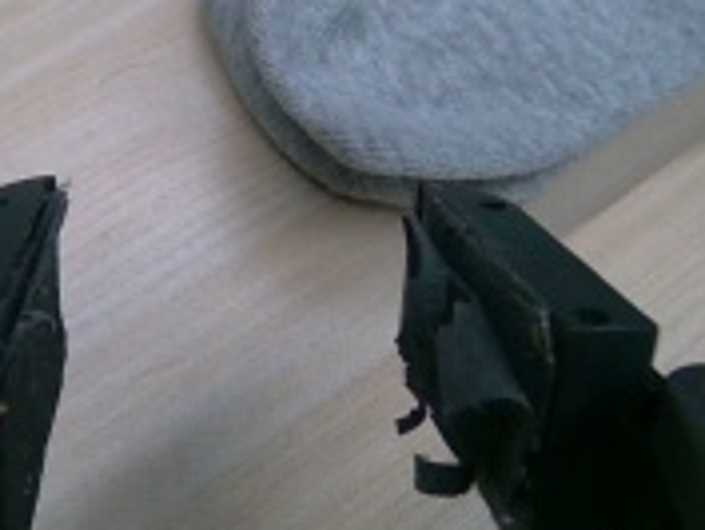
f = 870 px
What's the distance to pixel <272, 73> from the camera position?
14.7 centimetres
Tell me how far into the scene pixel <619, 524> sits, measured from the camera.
8.3 centimetres
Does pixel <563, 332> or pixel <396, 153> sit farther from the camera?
pixel <396, 153>
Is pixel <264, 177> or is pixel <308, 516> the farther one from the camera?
pixel <264, 177>
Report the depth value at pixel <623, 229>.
16.8 centimetres
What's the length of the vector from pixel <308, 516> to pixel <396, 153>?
5.8 centimetres
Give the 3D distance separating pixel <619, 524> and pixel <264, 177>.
9.2 centimetres
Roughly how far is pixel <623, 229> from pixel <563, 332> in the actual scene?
9.6 centimetres
